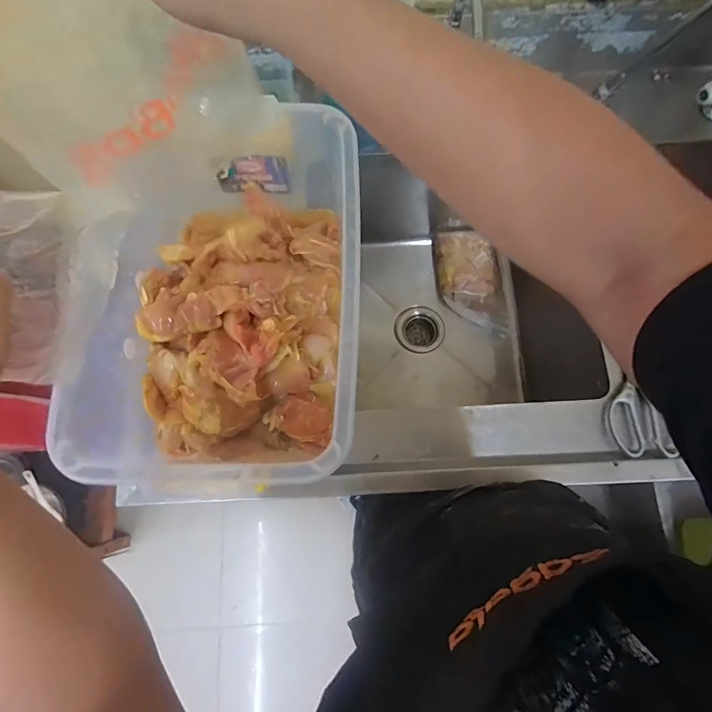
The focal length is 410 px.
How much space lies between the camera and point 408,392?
913mm

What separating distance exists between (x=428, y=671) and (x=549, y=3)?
925 millimetres

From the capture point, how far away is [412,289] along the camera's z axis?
102.2cm

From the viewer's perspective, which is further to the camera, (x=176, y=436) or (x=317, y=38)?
(x=176, y=436)

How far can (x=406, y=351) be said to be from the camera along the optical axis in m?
0.957

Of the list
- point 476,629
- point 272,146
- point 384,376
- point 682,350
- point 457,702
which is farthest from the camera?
point 384,376

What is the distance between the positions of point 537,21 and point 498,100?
2.226 feet

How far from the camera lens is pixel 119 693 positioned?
0.270 metres

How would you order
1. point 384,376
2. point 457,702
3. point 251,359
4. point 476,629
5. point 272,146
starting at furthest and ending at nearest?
point 384,376 → point 272,146 → point 251,359 → point 476,629 → point 457,702

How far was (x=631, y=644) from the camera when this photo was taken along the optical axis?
0.185 meters

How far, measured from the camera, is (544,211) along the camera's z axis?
216 millimetres

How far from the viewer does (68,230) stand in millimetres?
327

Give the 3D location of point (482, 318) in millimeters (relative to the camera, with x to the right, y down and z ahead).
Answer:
(290, -86, 937)

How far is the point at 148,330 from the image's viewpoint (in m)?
0.482

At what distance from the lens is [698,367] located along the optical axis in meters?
0.189

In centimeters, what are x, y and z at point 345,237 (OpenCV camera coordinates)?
(-1.1, -12.4, 43.0)

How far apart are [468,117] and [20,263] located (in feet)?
1.083

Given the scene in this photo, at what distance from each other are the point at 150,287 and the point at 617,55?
35.47 inches

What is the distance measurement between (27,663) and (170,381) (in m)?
0.294

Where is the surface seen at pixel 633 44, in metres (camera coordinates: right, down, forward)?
(0.488, -0.548, 0.720)

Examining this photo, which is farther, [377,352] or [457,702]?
[377,352]

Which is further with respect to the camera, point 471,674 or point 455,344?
point 455,344

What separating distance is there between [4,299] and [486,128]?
1.073 feet
